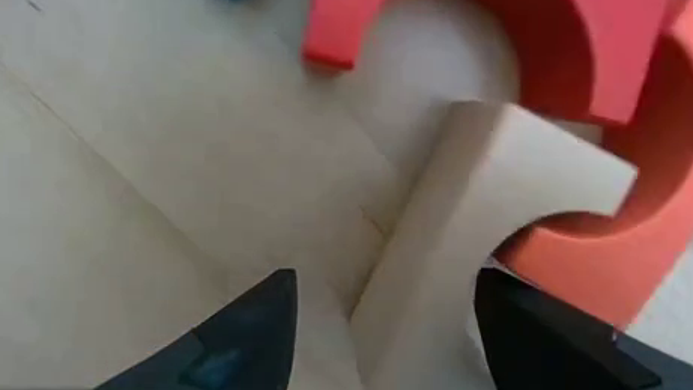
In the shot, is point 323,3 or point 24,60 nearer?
point 323,3

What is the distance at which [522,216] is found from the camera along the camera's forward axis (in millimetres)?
91

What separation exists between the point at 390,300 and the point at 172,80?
0.068 metres

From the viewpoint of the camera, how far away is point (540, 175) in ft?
0.293

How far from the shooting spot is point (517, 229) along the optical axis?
0.096 metres

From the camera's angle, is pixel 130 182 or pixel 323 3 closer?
pixel 323 3

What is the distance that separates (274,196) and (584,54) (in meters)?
0.071

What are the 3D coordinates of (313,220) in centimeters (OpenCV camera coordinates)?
(-0.8, 0.6, 11.7)

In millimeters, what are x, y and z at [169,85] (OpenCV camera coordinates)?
(-39, -24, 109)

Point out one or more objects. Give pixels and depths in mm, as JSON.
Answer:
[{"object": "close red arches", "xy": [590, 74], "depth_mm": 87}, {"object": "pale natural-wood block", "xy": [471, 240], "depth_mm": 91}]

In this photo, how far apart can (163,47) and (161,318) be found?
0.209ft

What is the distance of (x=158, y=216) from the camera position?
0.114 meters

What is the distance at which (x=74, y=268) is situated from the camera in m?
0.115

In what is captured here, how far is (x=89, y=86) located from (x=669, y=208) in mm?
122

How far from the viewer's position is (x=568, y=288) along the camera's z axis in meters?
0.094

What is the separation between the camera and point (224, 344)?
0.068 m

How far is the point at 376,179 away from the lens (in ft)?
0.383
